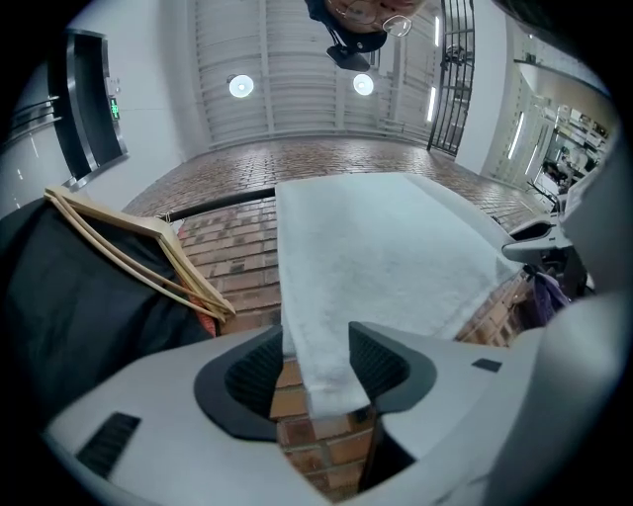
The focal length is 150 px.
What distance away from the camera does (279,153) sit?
5.118 ft

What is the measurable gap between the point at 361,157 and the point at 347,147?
603 mm

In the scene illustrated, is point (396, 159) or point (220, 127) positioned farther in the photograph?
point (220, 127)

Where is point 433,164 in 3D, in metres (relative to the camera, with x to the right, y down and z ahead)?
(1.577, -1.141, 1.524)

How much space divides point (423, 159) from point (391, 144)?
1.049m

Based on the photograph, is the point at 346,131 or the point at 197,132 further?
the point at 346,131

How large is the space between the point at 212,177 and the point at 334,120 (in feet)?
13.261

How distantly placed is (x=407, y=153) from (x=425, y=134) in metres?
3.960

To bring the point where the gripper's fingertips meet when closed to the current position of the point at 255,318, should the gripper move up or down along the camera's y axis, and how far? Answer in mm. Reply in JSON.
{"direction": "down", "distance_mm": 109}

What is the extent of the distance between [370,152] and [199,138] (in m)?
3.798

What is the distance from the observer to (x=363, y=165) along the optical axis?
3.752ft

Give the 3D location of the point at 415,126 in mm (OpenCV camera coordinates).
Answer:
(3339, -4130, 3542)

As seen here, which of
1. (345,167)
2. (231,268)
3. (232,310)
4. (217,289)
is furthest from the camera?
(345,167)

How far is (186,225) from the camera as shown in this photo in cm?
58.9

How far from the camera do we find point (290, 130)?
3.185 metres

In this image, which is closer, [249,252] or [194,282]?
[194,282]

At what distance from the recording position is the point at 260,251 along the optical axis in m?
0.468

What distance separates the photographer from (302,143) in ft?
6.771

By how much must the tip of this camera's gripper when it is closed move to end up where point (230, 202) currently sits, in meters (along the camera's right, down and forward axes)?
(-0.213, -0.169, 0.215)

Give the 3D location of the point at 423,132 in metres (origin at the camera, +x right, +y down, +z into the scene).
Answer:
(3.738, -4.047, 3.678)

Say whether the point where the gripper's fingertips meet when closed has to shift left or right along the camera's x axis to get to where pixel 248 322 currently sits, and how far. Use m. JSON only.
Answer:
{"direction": "left", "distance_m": 0.163}

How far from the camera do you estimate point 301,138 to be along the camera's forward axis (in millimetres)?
2617

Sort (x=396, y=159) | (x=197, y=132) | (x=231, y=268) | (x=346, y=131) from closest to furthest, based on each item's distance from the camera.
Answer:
(x=231, y=268) → (x=396, y=159) → (x=197, y=132) → (x=346, y=131)

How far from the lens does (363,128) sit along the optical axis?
365.2 centimetres

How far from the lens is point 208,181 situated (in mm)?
1031

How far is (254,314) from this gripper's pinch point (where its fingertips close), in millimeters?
283

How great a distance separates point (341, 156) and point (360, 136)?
269.6 centimetres
